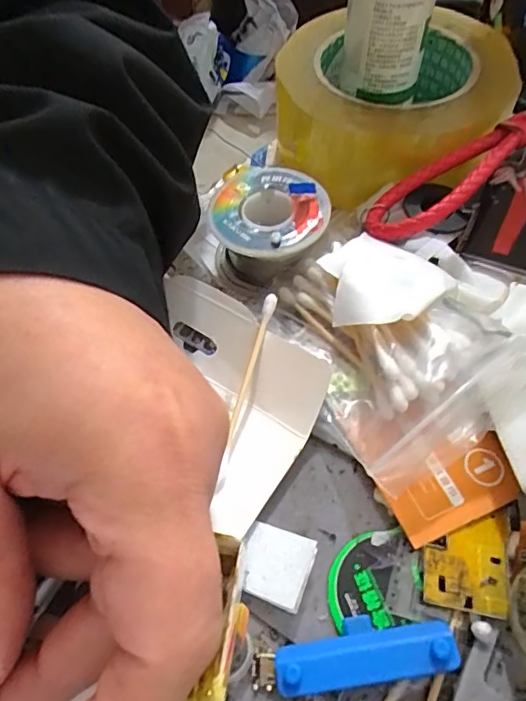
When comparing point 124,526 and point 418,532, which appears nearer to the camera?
point 124,526

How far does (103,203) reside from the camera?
0.146m

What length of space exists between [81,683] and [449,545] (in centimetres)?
11.2

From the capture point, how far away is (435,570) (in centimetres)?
15.2

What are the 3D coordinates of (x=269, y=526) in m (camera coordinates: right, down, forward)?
(0.002, 0.059, 0.164)

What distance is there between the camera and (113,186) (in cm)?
14.9

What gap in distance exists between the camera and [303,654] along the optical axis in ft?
0.463

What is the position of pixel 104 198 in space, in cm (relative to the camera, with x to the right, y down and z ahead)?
(-4.8, -4.5, 14.7)

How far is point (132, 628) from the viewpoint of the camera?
0.315 ft

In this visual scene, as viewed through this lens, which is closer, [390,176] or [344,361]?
[344,361]

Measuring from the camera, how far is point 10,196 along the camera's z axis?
12.6 centimetres

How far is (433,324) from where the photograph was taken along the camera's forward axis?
0.173 m

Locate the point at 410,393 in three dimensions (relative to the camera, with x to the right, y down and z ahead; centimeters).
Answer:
(5.1, 1.5, 16.8)

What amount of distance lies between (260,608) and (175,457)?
8.1cm

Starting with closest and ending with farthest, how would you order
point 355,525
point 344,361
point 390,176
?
1. point 355,525
2. point 344,361
3. point 390,176

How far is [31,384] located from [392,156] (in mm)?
200

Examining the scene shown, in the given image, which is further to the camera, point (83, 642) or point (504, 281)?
point (504, 281)

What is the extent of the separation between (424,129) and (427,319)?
0.106 m

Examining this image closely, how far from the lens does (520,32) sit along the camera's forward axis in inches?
10.75

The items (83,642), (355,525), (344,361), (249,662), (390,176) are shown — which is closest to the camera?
(83,642)

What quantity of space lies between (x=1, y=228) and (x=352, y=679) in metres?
0.150

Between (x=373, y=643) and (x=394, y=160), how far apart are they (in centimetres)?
20.3

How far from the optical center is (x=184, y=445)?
4.11 inches
